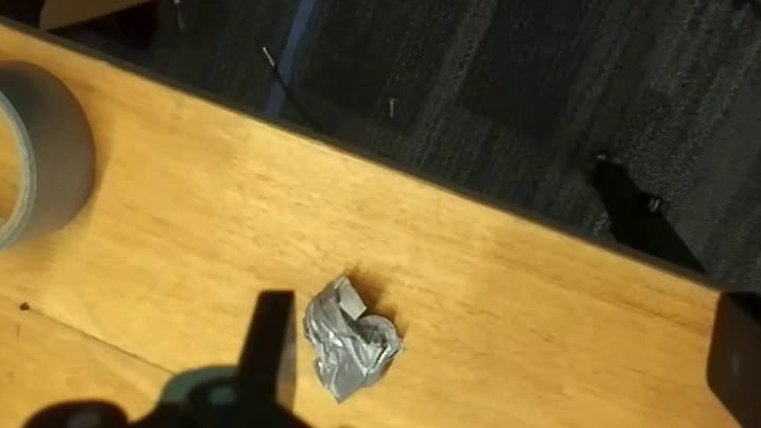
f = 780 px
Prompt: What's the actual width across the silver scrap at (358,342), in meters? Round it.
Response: Around 0.05 m.

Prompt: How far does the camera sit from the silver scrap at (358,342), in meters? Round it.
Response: Around 0.36 m.

